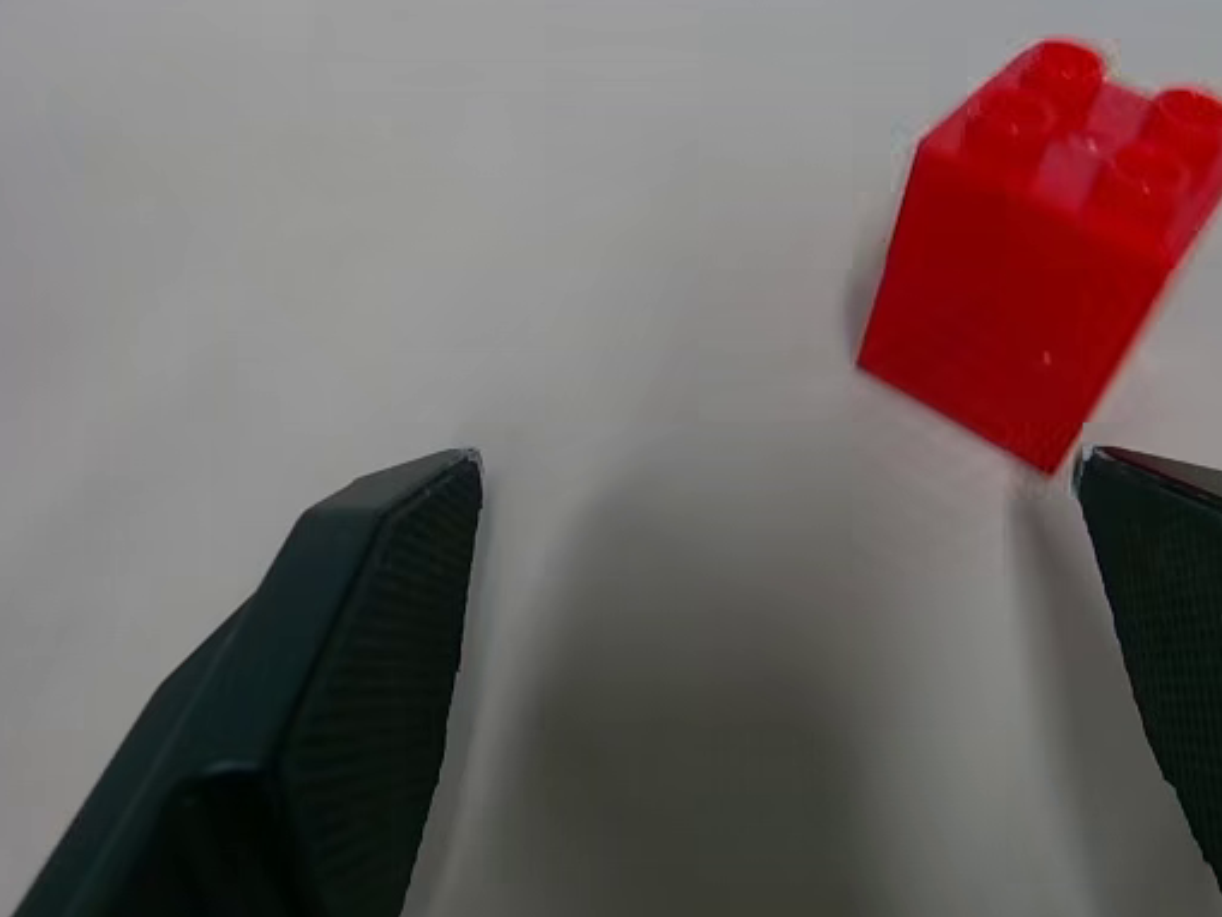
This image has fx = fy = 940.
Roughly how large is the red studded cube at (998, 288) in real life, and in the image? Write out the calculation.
Actual span ≈ 4.3 cm
Endpoints: (927, 405), (1124, 86)
Apparent span = √((1124 − 927)² + (405 − 86)²) = 375 px
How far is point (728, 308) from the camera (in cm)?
12.7
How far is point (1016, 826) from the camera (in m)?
0.088
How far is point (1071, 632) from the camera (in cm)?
10.1
